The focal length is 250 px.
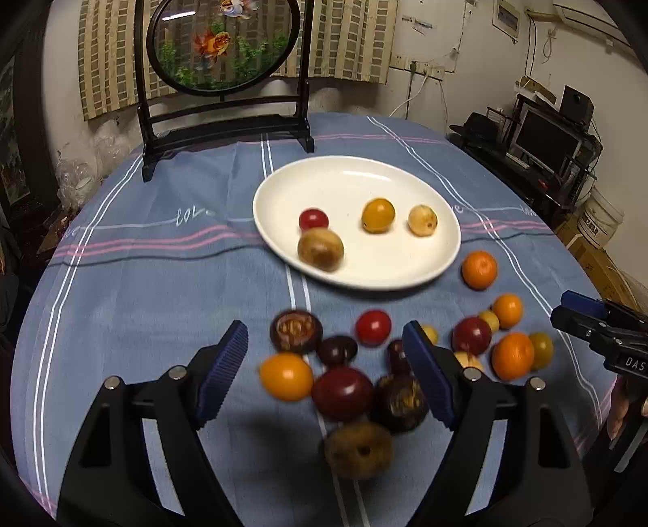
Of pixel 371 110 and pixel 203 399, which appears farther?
pixel 371 110

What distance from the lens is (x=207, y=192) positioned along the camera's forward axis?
334 mm

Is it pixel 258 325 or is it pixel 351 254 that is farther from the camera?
pixel 351 254

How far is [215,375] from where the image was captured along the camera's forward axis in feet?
0.250

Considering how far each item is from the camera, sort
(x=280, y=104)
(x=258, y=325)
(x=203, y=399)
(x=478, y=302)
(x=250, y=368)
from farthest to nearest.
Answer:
(x=280, y=104)
(x=478, y=302)
(x=258, y=325)
(x=250, y=368)
(x=203, y=399)

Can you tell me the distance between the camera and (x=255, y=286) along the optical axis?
0.762ft

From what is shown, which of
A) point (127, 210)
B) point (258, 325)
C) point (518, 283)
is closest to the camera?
point (258, 325)

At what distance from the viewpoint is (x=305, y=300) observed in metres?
0.222

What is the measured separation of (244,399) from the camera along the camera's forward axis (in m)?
0.159

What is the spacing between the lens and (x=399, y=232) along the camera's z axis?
0.987ft

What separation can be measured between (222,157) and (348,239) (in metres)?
0.309

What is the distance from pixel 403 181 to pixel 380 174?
0.039 metres

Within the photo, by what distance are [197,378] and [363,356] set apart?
0.151 metres

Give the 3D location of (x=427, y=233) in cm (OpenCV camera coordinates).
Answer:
(12.9, -2.9, 29.0)

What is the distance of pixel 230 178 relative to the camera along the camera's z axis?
0.363 metres

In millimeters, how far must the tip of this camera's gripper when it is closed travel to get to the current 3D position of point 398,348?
82

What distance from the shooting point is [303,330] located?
0.613 ft

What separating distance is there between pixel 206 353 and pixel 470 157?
2.343ft

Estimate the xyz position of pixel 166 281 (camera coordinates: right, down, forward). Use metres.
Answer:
(-0.164, 0.026, 0.222)

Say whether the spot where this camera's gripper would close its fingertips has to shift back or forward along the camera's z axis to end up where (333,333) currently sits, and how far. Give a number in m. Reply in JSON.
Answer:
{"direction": "forward", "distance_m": 0.077}

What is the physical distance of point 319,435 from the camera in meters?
0.145

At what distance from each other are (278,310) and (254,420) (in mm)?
100

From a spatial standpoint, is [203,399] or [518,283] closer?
[203,399]

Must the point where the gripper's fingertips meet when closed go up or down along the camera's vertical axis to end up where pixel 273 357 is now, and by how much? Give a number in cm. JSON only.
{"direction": "down", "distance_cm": 3.6}

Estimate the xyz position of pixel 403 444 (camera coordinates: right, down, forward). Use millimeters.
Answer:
(59, 140, 139)

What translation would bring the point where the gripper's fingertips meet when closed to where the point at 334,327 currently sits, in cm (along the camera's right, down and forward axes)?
(1.0, 2.7, 8.0)

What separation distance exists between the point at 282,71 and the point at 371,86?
0.442 metres
